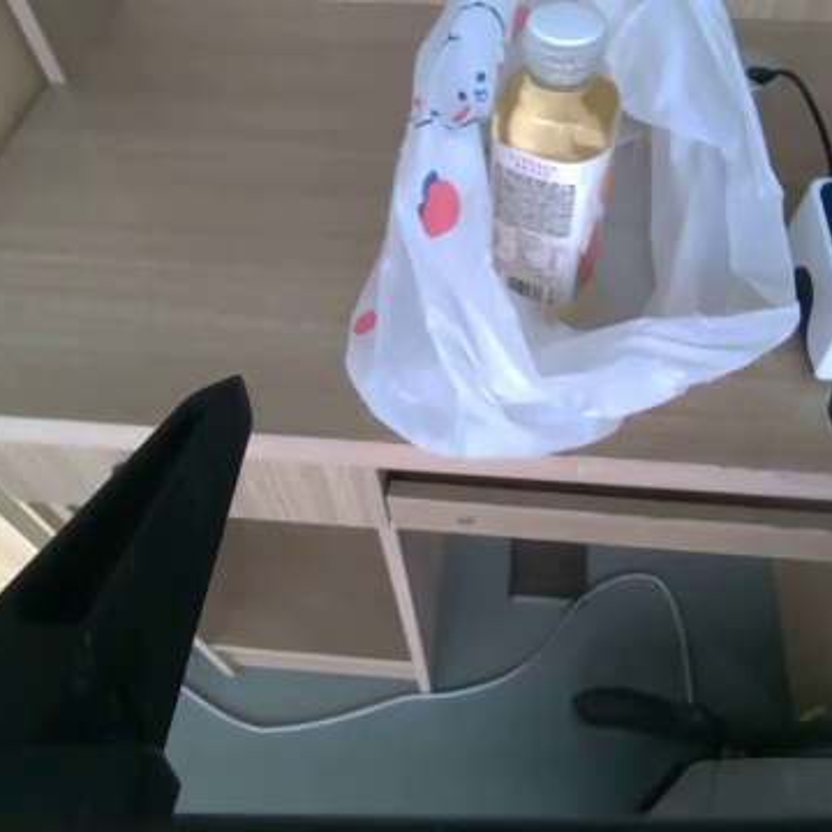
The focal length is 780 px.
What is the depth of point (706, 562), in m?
1.12
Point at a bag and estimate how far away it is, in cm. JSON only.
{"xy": [495, 382], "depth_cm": 34.8}
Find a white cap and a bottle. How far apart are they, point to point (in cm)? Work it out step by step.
White cap: at (567, 35), depth ≈ 34.6 cm
Bottle: at (555, 114), depth ≈ 36.8 cm
Offset across the image ≈ 2.7 cm
Depth offset = 36.8 − 34.6 = 2.2 cm
Total distance = √(offset across the image² + depth offset²) = √(2.7² + 2.2²) = 3.5 cm
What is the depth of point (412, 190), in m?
0.36
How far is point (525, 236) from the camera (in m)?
0.42
